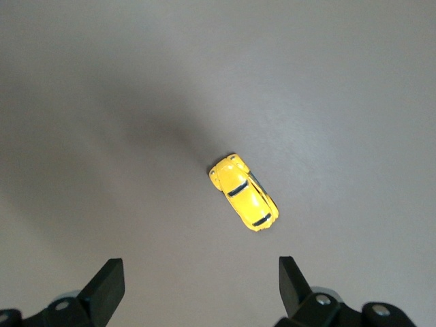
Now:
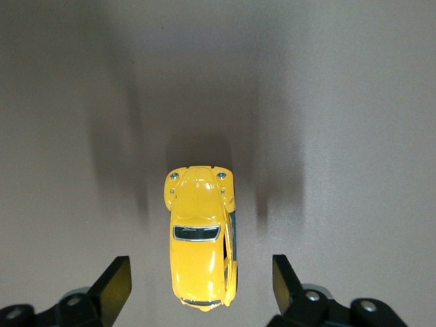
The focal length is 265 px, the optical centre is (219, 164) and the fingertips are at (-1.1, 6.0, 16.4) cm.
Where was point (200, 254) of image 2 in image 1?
[246, 196]
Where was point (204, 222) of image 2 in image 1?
[238, 182]
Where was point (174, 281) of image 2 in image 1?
[242, 216]
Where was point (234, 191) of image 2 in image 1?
[243, 161]
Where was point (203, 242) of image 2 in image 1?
[243, 190]
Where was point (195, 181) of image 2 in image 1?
[223, 168]
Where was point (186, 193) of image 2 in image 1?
[222, 176]
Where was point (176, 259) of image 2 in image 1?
[237, 205]
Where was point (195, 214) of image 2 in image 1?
[232, 182]
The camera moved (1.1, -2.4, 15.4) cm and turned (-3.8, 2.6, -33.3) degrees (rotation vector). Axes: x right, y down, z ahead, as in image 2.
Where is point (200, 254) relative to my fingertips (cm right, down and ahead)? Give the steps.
Same point in image 1: (246, 196)
Lens distortion: small
Without the rotation = (246, 196) rotated by (3.8, -2.6, 33.3) degrees = (218, 185)
Shift in y = 185 - 254 = -69 px
Pixels from centre = 185 - 164 = 21 px
Depth = (focal length × move down - pixels from centre × move ahead) / shift = (265 × (-2.4) - 21 × 15.4) / (-69) = (-636 - 323.4) / (-69) = -959.4 / (-69) = 13.9 cm
Right of the camera = (x - centre x) × depth / focal length = (200 - 219) × 13.9 / 265 = -1.0 cm
Down from the camera = (y - centre y) × depth / focal length = (254 - 164) × 13.9 / 265 = 4.7 cm
From the fingertips = (right, down, depth) - fingertips = (-1.0, 4.7, 13.9) - (-1.1, 6.0, 16.4) = (0.1, -1.3, -2.5) cm
Is that point where the fingertips would close? maybe
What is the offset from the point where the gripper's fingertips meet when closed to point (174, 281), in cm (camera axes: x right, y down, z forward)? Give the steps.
Same point in image 1: (242, 216)
Lens distortion: small
Without the rotation = (242, 216) rotated by (3.8, -2.6, 33.3) degrees = (203, 200)
Shift in y = 200 - 281 = -81 px
Pixels from centre = 200 - 164 = 36 px
Depth = (focal length × move down - pixels from centre × move ahead) / shift = (265 × (-2.4) - 36 × 15.4) / (-81) = (-636 - 554.4) / (-81) = -1190.4 / (-81) = 14.7 cm
Right of the camera = (x - centre x) × depth / focal length = (174 - 219) × 14.7 / 265 = -2.5 cm
Down from the camera = (y - centre y) × depth / focal length = (281 - 164) × 14.7 / 265 = 6.5 cm
From the fingertips = (right, down, depth) - fingertips = (-2.5, 6.5, 14.7) - (-1.1, 6.0, 16.4) = (-1.4, 0.5, -1.7) cm
Is that point where the fingertips would close? yes
